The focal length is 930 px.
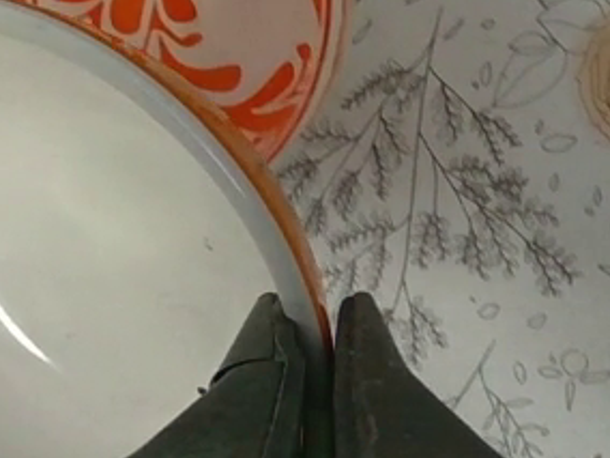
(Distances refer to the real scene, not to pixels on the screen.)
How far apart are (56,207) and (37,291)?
0.019m

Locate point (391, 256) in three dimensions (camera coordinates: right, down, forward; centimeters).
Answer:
(2.8, 0.9, 29.6)

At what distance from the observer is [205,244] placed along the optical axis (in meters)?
0.164

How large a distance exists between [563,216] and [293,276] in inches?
6.17

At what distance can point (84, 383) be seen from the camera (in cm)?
18.3

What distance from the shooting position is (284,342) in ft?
0.388

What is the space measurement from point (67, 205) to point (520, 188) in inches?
5.66

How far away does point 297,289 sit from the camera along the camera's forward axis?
0.410 ft

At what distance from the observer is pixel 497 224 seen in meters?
0.274

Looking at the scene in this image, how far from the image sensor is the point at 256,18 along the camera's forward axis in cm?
28.8

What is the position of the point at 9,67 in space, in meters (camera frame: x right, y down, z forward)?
(-0.047, -0.026, 0.149)

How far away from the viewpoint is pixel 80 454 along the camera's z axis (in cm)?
18.2

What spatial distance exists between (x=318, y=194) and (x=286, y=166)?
0.015 m

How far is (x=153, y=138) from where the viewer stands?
154mm

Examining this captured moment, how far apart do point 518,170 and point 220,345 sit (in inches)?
5.00

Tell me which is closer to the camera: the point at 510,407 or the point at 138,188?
the point at 138,188

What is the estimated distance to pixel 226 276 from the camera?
165mm

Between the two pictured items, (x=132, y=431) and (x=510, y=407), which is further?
(x=510, y=407)

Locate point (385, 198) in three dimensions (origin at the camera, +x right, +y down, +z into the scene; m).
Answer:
(0.025, -0.010, 0.293)

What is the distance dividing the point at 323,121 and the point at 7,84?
0.156 metres
